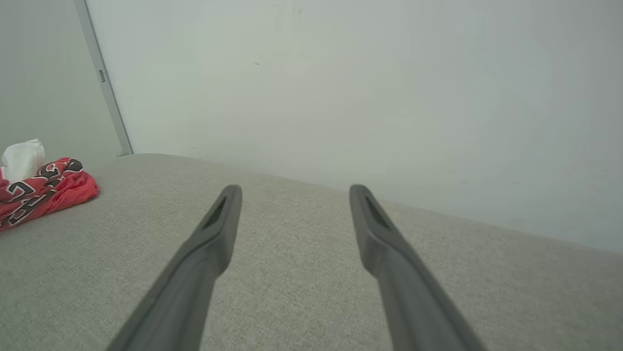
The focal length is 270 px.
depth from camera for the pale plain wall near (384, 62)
464 mm
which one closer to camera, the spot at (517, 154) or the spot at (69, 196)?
The spot at (69, 196)
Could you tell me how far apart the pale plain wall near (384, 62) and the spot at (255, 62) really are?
273 mm
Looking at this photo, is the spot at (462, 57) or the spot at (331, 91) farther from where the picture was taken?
The spot at (331, 91)
